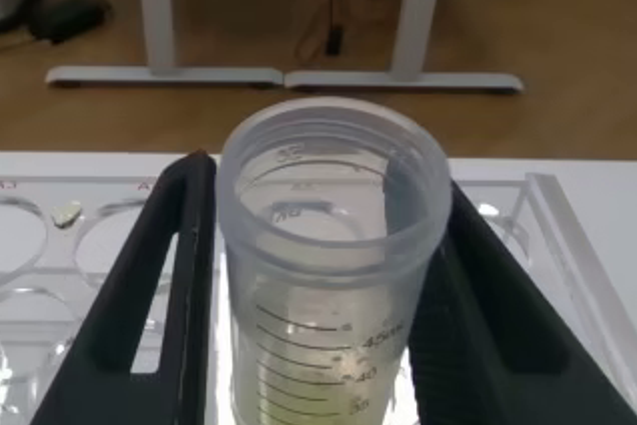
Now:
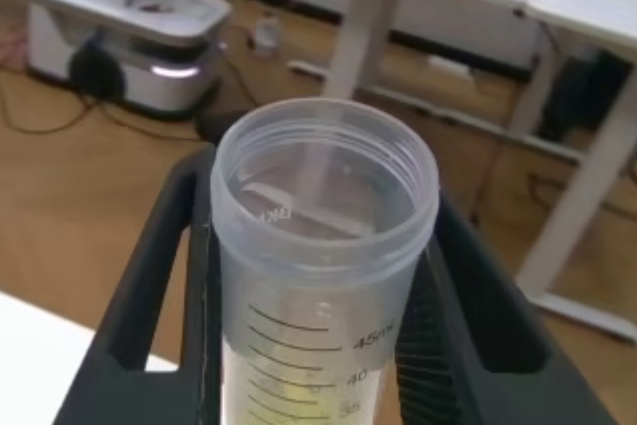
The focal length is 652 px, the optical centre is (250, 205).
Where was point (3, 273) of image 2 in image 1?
out of view
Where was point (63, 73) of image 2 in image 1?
out of view
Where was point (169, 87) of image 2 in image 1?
out of view
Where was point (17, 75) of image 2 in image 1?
out of view
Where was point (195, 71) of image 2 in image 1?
out of view
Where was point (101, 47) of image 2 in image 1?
out of view
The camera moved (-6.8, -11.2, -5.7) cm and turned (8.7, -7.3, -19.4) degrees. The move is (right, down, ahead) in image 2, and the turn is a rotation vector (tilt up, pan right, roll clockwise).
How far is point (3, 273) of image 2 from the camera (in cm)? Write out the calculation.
Same point in image 1: out of view, so can't triangulate
Depth by eye ≈ 137.4 cm
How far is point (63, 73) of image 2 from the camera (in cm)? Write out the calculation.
Same point in image 1: out of view, so can't triangulate
Depth by eye ≈ 203.7 cm
